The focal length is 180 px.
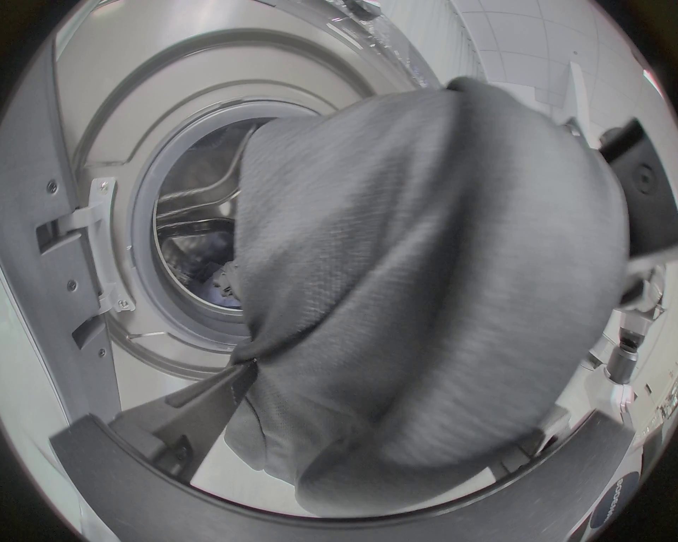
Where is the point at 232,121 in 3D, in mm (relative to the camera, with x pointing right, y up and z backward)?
(-89, 126, -115)

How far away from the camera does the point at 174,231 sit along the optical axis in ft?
1.09

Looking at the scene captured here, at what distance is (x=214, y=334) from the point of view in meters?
0.21

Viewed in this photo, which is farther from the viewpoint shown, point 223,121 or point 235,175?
point 235,175

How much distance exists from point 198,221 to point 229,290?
20.0cm

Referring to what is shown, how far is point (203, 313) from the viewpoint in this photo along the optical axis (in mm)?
224

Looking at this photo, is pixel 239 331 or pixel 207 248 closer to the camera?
pixel 239 331

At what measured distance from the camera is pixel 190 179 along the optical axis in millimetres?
302

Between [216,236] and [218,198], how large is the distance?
0.324ft

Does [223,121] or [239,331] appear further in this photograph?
[239,331]

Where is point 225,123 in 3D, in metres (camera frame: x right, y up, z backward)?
(-0.094, 0.124, -0.112)

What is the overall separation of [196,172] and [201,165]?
0.063 ft

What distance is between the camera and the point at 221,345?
21.2cm

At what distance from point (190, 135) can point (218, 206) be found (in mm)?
309

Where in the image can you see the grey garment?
(424, 283)

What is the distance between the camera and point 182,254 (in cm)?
36.8

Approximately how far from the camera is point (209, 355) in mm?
203

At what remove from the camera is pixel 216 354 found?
0.21 meters
